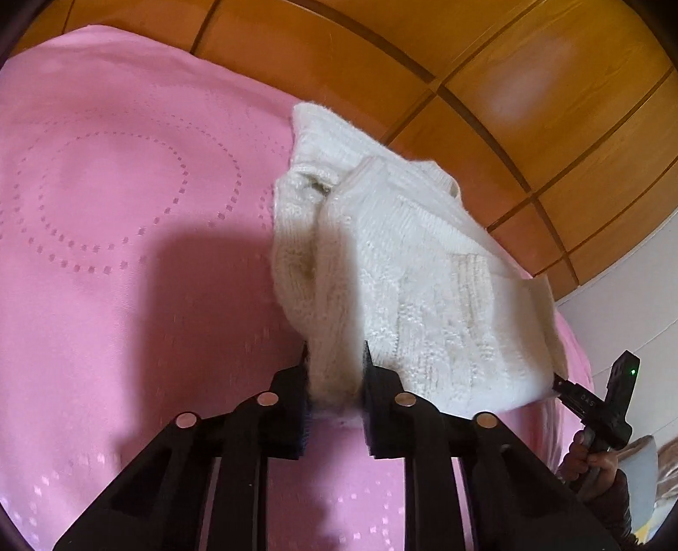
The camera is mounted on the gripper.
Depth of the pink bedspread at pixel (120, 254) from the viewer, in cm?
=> roughly 8.4cm
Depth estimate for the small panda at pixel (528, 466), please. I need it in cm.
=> no small panda visible
